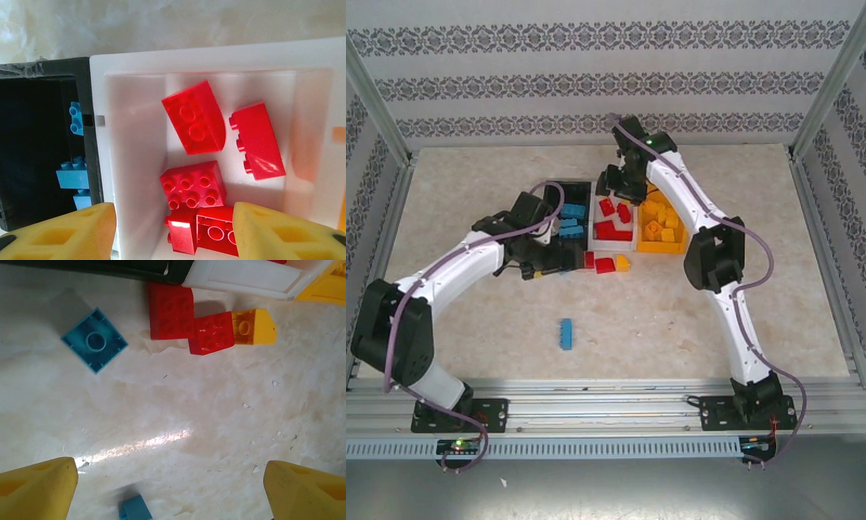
Operator: Which way is the yellow brick at (253, 327) from the fingertips, left or right, and how far?
[A] right 0.07 m
[B] left 0.07 m
Robot: [A]
Operator: How far forward, along the gripper's axis, is the yellow brick at (253, 327) from the tips of the jaws?
[A] 0.08 m
[B] 0.20 m
[C] 0.13 m
Robot: [C]
Operator: how far do the fingers have to go forward to get to the blue square brick at (94, 341)
[A] 0.15 m
[B] 0.08 m
Robot: [B]
Operator: Is the blue square brick at (94, 341) left or right of the gripper, and by how much?
[A] left 0.05 m
[B] right 0.05 m
Robot: [A]
